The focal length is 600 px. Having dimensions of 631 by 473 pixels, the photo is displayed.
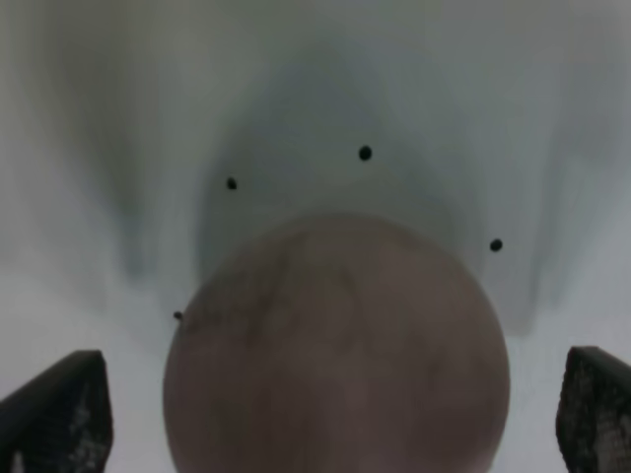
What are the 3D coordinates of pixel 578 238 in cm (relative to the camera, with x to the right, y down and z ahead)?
(5.6, 0.0, 13.1)

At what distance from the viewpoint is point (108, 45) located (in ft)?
0.410

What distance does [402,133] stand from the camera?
12.7 centimetres

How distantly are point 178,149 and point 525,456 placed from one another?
0.108m

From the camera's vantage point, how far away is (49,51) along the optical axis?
0.412 feet

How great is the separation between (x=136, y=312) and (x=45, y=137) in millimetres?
43

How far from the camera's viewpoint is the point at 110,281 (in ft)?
0.452

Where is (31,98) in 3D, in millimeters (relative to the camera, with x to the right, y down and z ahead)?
(-61, -29, 128)

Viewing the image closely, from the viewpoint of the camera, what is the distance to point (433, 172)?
0.129m

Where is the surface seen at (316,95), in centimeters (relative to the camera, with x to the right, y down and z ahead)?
(0.0, -3.0, 12.6)

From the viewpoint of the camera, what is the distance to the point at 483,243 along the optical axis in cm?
13.2

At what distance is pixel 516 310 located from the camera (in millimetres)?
136

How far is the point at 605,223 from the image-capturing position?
130mm

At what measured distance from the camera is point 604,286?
13.3 cm

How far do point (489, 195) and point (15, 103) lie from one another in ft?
0.337

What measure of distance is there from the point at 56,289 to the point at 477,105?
0.102 m
